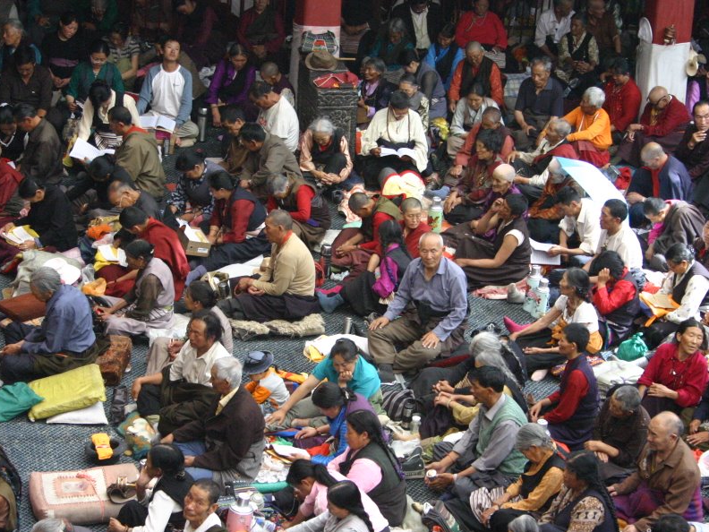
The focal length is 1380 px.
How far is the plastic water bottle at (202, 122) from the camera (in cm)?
1423.4
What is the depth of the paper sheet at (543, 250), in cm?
1200.8
